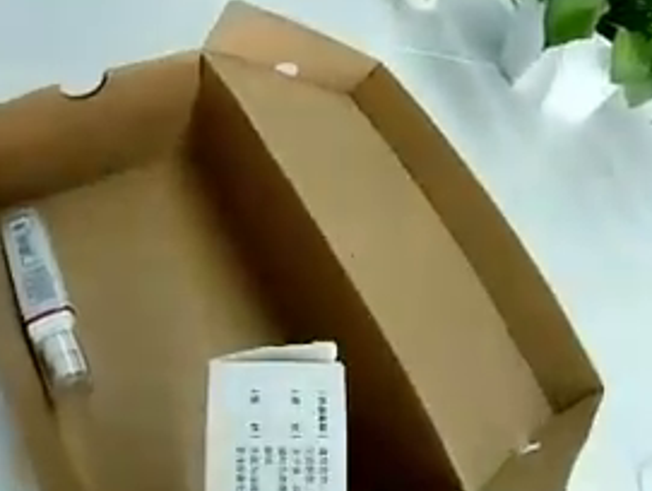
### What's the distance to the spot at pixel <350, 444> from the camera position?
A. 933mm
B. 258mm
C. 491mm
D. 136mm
B.

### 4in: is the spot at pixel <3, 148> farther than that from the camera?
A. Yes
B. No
A.

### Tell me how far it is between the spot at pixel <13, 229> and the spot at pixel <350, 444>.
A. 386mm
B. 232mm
B.

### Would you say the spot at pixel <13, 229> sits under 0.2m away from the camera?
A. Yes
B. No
B.

